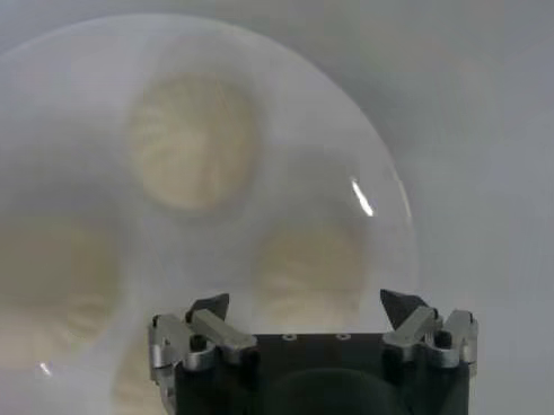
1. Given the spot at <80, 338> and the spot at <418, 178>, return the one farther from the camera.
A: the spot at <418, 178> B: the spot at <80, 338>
A
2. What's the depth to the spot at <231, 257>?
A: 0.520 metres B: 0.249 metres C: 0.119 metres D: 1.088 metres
B
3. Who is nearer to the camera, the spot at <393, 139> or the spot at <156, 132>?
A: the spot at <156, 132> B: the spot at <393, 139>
A
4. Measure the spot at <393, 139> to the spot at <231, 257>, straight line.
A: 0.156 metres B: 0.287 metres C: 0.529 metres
A
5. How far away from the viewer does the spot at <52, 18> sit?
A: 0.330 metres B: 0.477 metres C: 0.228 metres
C
